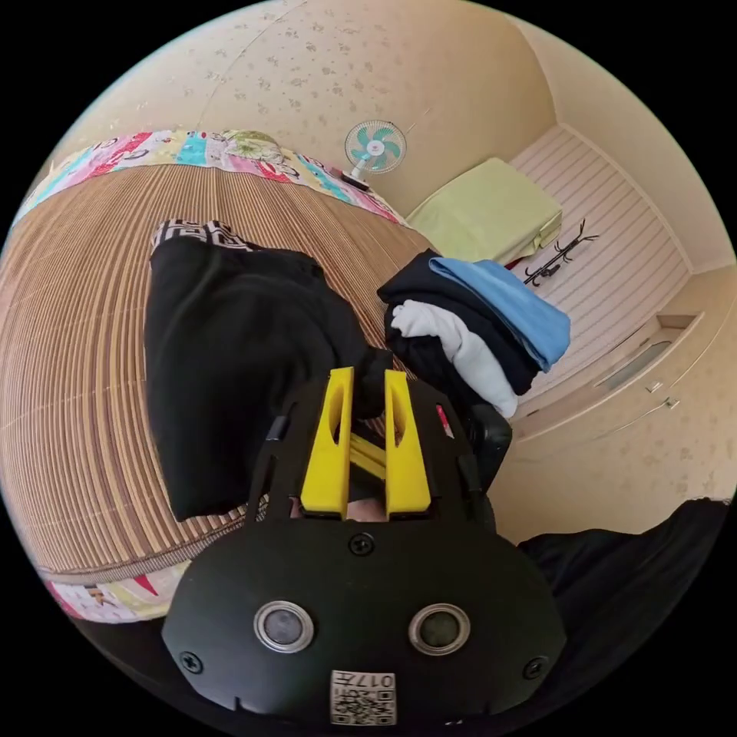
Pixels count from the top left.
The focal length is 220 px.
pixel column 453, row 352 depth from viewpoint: 348 mm.
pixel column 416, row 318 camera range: 319 mm.
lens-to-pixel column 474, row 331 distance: 350 mm.
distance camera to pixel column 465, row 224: 1601 mm.
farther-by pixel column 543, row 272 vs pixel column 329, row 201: 909 mm.
